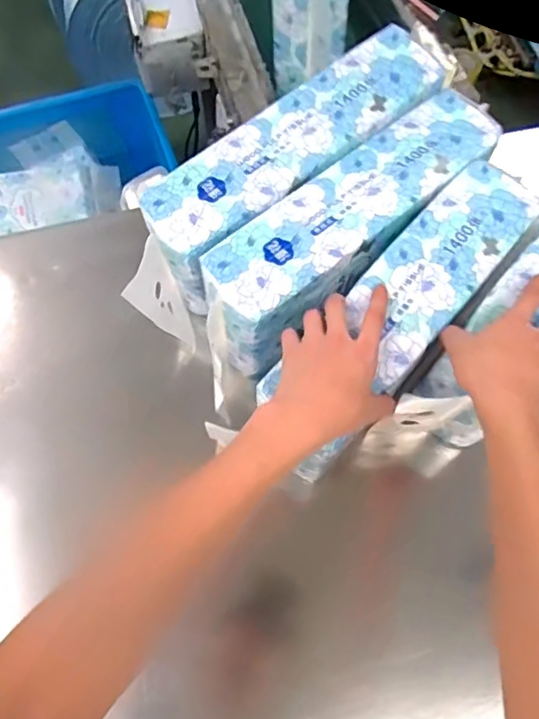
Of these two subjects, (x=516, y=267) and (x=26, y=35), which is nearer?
(x=516, y=267)

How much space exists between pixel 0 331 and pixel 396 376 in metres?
0.491

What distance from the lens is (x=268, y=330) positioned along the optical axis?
1.758 feet

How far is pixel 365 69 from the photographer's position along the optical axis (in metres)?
0.573

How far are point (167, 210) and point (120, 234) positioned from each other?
0.185 m

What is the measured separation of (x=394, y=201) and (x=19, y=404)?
0.479m

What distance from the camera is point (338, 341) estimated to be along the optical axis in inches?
18.00

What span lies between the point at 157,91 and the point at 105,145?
37.4 centimetres

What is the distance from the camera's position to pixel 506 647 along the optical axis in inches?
11.71

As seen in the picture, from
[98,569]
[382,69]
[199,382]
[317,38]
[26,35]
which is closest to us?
[98,569]

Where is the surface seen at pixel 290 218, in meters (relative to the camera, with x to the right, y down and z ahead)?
(0.021, -0.138, 0.536)

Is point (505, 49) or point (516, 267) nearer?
point (516, 267)

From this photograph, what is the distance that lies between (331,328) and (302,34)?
399 mm

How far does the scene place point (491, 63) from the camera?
5.270 ft

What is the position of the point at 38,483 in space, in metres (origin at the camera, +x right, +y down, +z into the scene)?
(-0.277, 0.149, 0.661)

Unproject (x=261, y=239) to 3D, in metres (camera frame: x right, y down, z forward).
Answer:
(-0.008, -0.115, 0.526)

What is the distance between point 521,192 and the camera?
550mm

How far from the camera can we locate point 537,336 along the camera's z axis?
1.482ft

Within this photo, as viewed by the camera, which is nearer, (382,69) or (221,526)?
(221,526)

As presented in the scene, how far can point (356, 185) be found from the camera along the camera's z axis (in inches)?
21.65

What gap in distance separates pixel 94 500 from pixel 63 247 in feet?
1.064

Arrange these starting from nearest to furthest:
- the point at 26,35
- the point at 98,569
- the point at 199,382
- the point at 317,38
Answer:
the point at 98,569 → the point at 317,38 → the point at 199,382 → the point at 26,35

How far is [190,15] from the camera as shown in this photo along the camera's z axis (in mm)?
874
